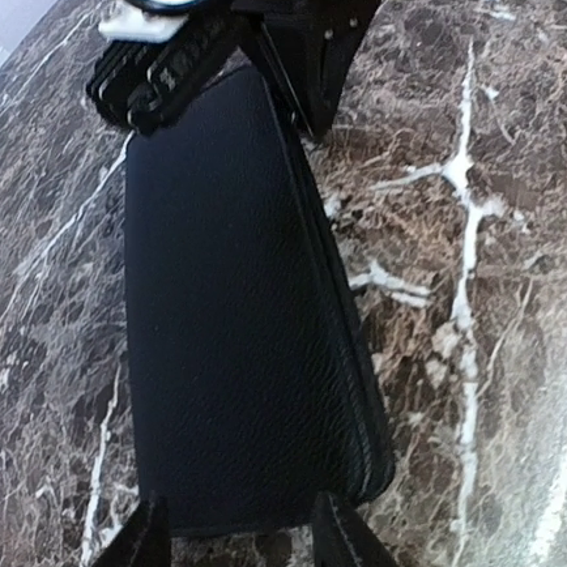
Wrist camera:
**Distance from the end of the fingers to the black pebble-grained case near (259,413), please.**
It's 87 mm.

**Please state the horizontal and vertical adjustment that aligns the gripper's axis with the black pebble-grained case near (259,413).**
You'd move 8 mm to the right and 37 mm down.

